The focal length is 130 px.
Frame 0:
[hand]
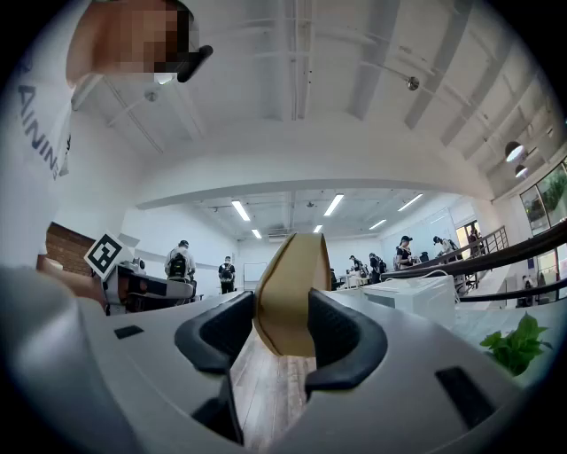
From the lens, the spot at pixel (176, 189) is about 5 feet away.
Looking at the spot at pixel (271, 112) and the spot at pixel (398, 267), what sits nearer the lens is the spot at pixel (271, 112).
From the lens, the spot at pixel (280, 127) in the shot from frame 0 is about 6 feet away.
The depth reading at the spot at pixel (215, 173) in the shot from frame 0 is 5 feet.
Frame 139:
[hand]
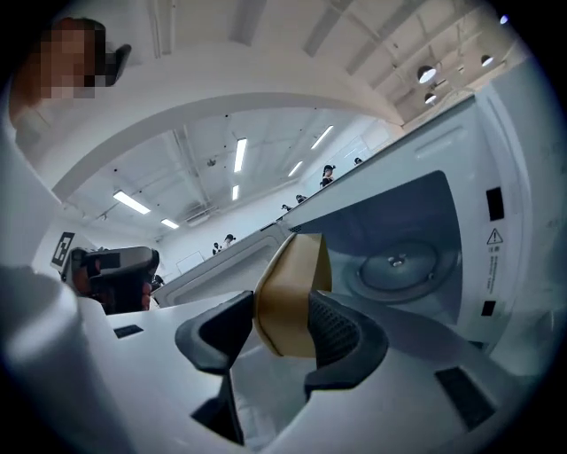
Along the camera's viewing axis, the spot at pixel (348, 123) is 12 feet out.
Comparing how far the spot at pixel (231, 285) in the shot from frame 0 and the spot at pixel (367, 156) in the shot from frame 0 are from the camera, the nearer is the spot at pixel (367, 156) in the shot from frame 0.
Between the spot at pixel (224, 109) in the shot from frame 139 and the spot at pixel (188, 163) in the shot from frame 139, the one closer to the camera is the spot at pixel (224, 109) in the shot from frame 139.
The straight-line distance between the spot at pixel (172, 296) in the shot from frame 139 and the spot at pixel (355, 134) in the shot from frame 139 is 18 feet.
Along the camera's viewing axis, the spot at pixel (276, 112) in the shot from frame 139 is 9 feet out.
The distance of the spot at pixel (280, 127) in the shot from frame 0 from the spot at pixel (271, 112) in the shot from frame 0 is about 1 foot.
